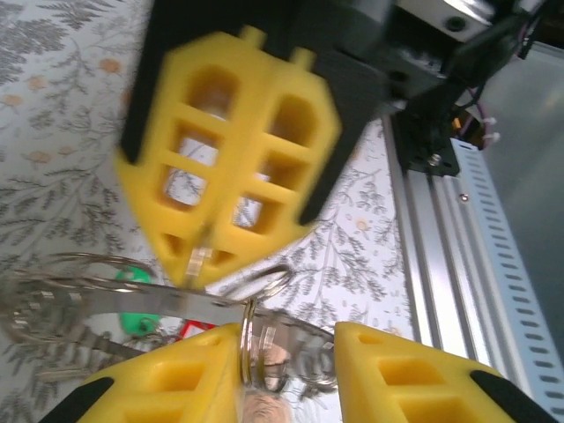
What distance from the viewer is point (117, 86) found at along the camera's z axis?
1.074 ft

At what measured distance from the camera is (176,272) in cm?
8.8

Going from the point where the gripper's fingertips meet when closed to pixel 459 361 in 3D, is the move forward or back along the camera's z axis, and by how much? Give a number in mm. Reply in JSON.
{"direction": "back", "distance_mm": 26}

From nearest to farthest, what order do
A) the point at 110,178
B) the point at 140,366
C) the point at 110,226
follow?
the point at 140,366 → the point at 110,226 → the point at 110,178

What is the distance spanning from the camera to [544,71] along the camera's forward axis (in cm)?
61.1

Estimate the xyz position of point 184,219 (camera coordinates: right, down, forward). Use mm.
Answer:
(-24, 2, 84)

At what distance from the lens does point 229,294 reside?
0.242 m

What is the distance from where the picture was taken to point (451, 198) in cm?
36.0

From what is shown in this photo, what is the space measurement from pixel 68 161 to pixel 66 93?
0.081m

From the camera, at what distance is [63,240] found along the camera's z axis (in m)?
0.236

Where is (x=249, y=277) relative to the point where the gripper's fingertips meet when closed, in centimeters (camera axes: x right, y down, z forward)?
(-2.8, 1.3, 15.8)

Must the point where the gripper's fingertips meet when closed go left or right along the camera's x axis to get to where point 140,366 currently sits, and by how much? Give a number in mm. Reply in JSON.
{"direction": "left", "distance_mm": 31}

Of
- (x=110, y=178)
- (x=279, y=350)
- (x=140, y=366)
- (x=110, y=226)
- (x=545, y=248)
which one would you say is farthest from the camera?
(x=545, y=248)

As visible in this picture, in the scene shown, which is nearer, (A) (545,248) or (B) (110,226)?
(B) (110,226)

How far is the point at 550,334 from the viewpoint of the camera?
296 millimetres

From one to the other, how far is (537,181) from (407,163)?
0.625 ft

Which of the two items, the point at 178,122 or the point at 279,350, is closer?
the point at 178,122

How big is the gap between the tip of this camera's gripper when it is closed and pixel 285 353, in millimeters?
13

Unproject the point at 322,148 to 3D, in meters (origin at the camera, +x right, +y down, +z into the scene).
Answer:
(0.009, -0.015, 0.082)

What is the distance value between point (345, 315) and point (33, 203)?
0.243m

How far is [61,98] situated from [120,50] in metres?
0.091

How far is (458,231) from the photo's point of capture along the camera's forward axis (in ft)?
1.105

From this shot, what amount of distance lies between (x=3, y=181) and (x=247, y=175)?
0.846ft

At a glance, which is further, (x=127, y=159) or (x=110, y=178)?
(x=110, y=178)

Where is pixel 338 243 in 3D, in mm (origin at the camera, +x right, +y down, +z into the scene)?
(46, 27, 293)

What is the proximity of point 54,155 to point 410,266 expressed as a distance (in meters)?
0.308

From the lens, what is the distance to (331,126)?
0.263 ft
